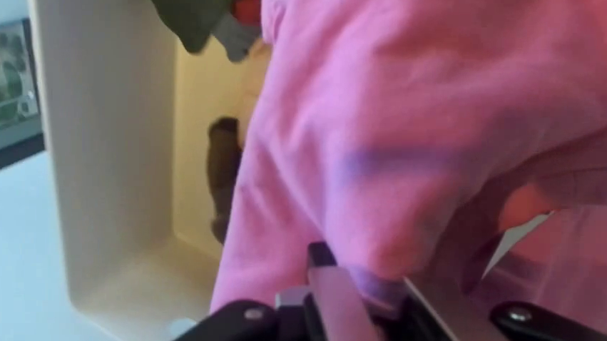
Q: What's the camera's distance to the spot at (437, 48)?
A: 14.7 centimeters
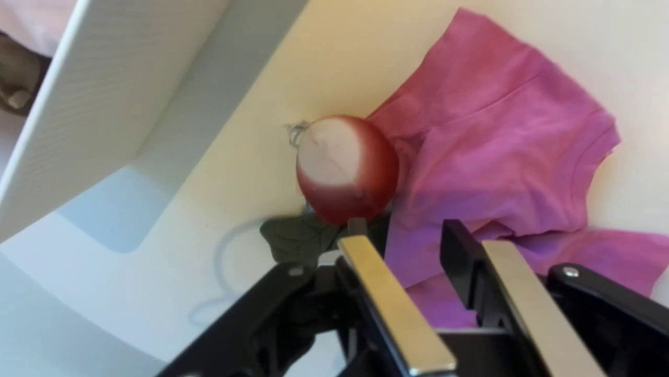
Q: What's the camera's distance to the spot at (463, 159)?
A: 28.1 centimeters
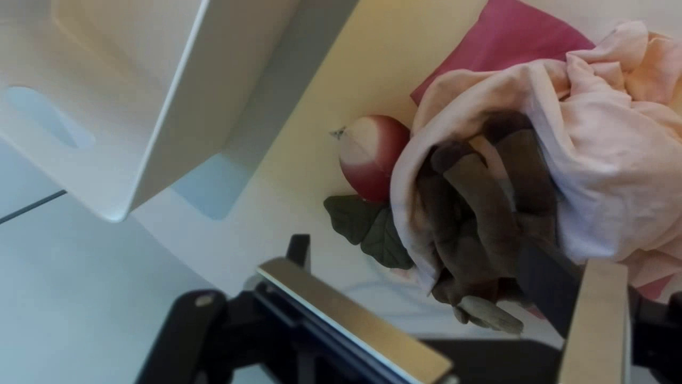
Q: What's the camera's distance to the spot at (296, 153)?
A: 45.5 centimeters
